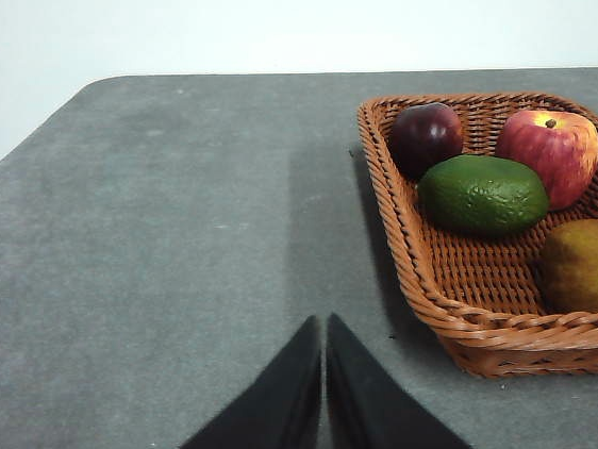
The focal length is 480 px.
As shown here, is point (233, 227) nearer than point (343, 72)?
Yes

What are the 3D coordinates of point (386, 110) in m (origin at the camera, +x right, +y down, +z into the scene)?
(0.077, -0.101, 0.418)

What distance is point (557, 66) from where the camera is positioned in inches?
27.18

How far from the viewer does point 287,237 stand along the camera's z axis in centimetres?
35.7

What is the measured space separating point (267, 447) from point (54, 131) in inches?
21.38

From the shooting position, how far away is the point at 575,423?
0.227 m

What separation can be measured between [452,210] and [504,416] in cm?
13.4

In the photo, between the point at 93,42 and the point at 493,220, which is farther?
the point at 93,42

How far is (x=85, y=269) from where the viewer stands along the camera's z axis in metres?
0.332

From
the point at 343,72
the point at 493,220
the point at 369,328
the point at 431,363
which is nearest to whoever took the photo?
the point at 431,363

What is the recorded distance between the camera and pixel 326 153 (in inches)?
18.59

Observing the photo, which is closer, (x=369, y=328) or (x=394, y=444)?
(x=394, y=444)

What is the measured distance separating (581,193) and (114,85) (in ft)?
1.894

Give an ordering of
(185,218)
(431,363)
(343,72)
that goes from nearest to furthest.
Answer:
1. (431,363)
2. (185,218)
3. (343,72)

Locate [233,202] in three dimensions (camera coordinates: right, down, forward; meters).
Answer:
(-0.054, -0.018, 0.399)

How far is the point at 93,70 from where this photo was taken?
26.86 inches

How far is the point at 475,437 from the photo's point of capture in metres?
0.223

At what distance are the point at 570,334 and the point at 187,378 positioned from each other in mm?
183

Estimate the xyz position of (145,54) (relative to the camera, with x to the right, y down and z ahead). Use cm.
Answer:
(-21.0, -23.3, 67.2)

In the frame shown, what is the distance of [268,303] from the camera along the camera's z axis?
300 millimetres

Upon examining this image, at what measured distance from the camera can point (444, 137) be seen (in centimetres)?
37.1

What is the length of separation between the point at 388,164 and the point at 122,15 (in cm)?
49.2

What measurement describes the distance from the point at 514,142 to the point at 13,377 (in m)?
0.341
